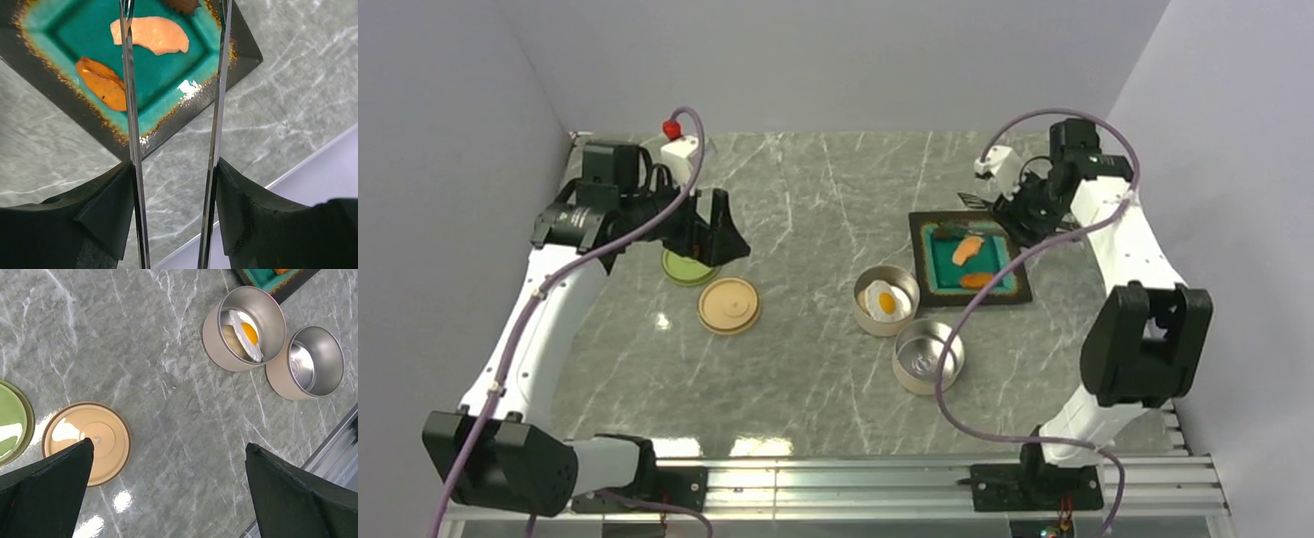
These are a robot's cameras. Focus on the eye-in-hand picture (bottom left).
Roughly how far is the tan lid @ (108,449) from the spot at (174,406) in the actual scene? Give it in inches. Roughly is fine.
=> about 5 inches
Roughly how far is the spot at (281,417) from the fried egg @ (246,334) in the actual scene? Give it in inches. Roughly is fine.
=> about 7 inches
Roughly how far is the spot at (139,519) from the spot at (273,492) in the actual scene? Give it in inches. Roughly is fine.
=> about 12 inches
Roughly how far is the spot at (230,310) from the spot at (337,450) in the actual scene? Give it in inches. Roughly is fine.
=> about 13 inches
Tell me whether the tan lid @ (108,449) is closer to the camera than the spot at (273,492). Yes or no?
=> no
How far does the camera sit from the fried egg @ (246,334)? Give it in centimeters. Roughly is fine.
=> about 40 centimeters
